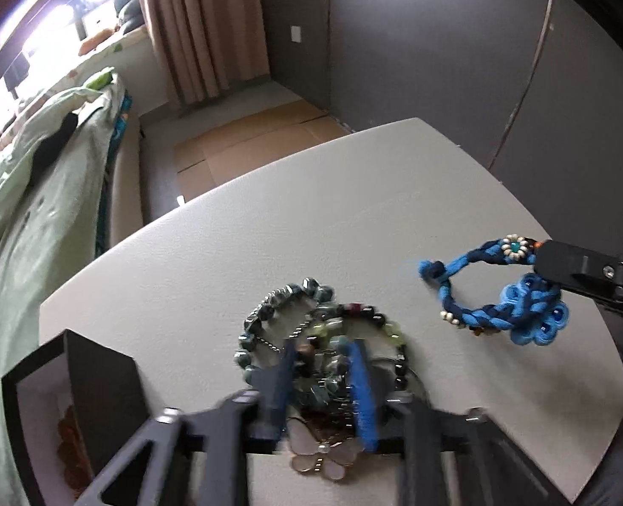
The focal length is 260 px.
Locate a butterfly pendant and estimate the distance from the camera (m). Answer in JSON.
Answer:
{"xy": [321, 455], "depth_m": 0.095}

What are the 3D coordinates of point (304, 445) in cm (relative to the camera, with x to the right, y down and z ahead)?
(-0.4, 8.8, 9.7)

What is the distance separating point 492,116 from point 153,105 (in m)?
1.588

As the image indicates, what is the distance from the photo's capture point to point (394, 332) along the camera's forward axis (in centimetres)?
12.7

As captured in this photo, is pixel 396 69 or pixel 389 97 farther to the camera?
pixel 389 97

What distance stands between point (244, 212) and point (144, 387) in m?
0.132

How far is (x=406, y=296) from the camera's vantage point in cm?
13.8

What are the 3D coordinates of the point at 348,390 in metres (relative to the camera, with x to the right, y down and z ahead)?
(0.016, 0.059, 0.102)

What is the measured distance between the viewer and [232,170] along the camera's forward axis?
878 mm

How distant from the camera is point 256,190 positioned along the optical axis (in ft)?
0.618

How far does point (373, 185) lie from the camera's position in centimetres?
18.3

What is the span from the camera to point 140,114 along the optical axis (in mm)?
1126

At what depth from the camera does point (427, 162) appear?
0.195 meters

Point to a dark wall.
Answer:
[446,60]

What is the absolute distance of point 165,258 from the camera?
16.2 cm

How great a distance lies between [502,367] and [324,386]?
103mm

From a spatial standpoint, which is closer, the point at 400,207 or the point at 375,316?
the point at 375,316

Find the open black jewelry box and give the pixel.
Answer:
(78, 392)

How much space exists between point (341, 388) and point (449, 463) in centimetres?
7.5

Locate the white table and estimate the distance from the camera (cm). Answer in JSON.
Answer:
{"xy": [320, 204], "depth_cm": 17.6}

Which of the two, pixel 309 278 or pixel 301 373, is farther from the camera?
pixel 309 278
